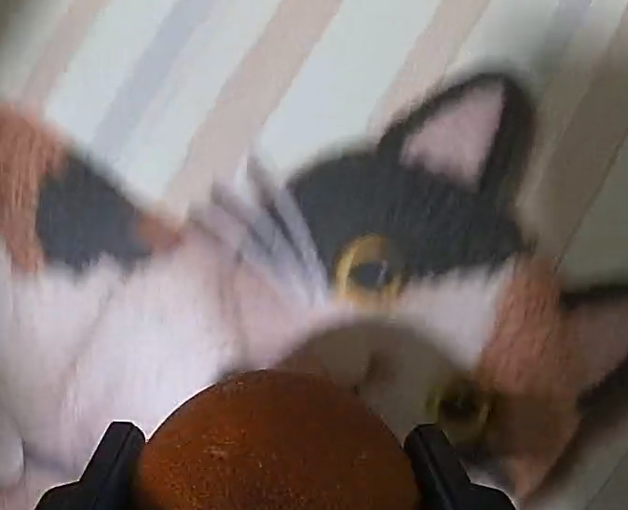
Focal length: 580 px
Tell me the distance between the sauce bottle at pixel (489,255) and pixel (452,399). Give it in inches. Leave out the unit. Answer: not in this picture
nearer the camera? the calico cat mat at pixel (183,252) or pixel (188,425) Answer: pixel (188,425)
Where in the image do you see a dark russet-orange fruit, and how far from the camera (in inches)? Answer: (271,506), 3.4 in
